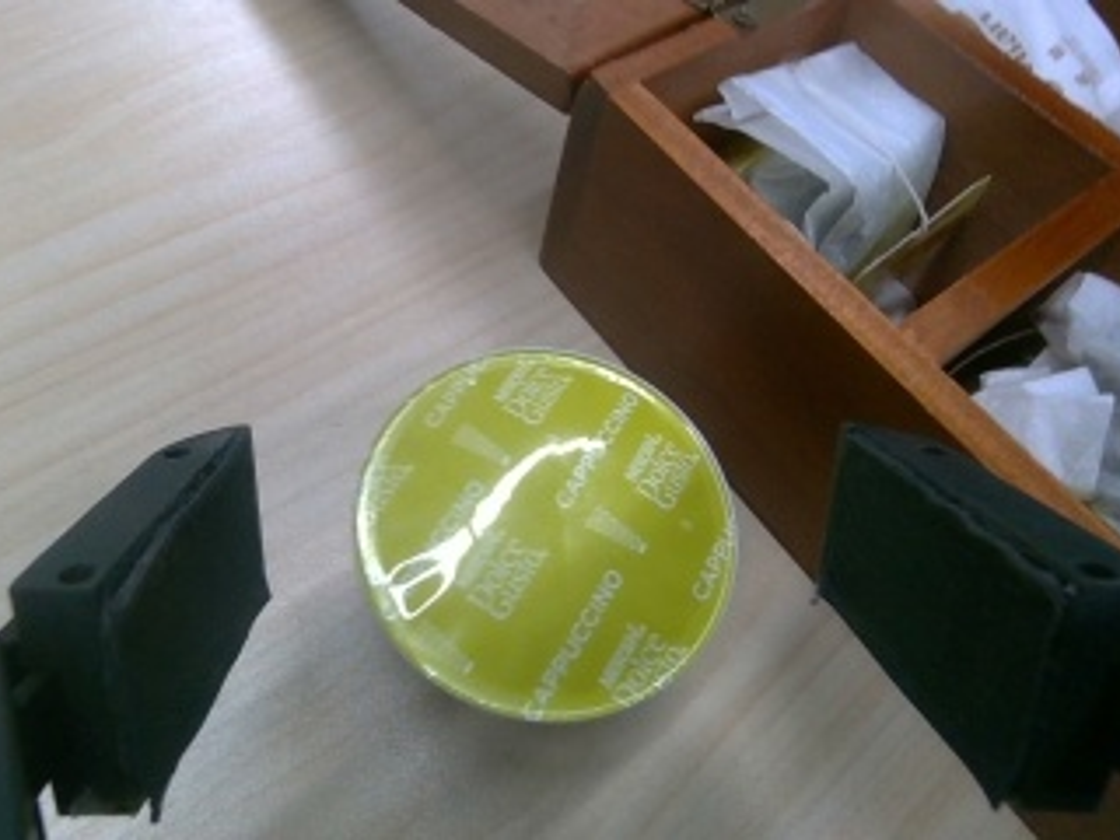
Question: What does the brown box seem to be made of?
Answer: Wood

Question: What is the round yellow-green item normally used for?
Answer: Making cappuccino in a coffee machine

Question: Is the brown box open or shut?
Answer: The brown box is open.

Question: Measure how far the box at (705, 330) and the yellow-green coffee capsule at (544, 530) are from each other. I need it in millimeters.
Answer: about 51 millimetres

